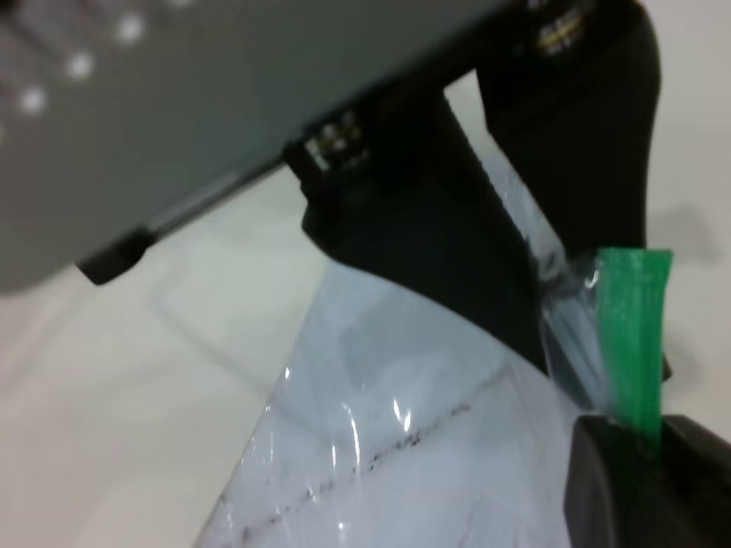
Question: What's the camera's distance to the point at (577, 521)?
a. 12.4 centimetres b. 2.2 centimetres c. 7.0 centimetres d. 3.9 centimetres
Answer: a

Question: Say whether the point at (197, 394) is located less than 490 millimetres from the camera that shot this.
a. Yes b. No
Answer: a

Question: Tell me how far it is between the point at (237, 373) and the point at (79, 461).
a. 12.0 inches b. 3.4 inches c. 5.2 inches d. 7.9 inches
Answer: b

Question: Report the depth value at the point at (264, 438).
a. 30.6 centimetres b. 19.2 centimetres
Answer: a

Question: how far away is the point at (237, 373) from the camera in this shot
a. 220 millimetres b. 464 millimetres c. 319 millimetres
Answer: c

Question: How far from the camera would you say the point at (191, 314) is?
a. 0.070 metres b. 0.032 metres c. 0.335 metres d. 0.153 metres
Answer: c

